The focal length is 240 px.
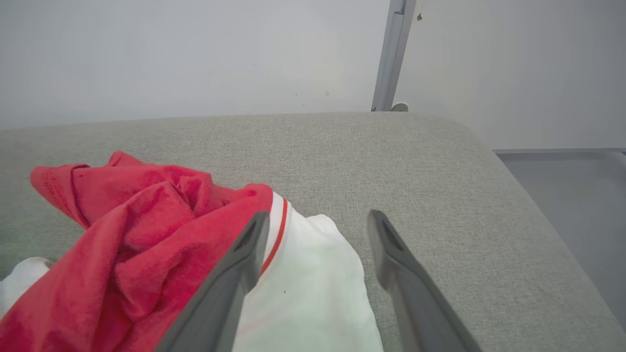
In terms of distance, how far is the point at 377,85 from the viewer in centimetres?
52.3

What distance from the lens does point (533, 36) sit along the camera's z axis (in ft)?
1.653

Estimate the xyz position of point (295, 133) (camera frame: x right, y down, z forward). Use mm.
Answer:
(-22, -55, 322)

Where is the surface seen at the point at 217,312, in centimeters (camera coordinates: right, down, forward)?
(-2.5, 3.6, 6.4)

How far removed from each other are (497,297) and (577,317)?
0.204 ft

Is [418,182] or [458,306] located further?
[418,182]

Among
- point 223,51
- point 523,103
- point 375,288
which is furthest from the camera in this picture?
point 523,103

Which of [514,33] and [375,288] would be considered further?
[514,33]

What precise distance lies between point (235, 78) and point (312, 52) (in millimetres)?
160

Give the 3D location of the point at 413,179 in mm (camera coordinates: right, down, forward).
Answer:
(109, 5, 262)

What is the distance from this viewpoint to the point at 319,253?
7.22 inches

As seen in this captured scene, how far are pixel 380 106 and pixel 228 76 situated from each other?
0.352 metres

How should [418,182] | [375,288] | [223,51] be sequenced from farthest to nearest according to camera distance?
[223,51], [418,182], [375,288]

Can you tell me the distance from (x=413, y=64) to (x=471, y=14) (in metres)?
0.135

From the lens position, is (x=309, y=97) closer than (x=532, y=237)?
No

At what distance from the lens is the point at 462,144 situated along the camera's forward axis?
0.317m

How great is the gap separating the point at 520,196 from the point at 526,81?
51.6 centimetres

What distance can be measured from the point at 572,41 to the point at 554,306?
2.189ft

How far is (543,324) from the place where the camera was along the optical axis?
0.556 ft

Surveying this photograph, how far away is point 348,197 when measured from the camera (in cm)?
24.2

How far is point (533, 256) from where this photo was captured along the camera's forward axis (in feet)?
0.674

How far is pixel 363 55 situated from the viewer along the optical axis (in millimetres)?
466

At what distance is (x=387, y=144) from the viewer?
12.08 inches
